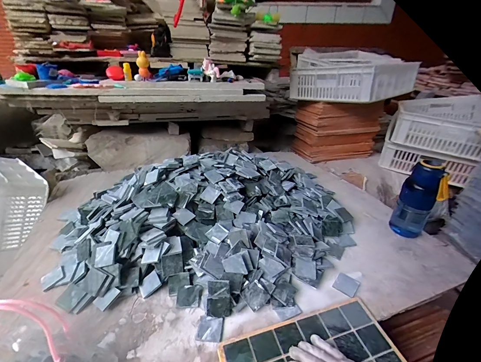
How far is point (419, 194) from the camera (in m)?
0.688
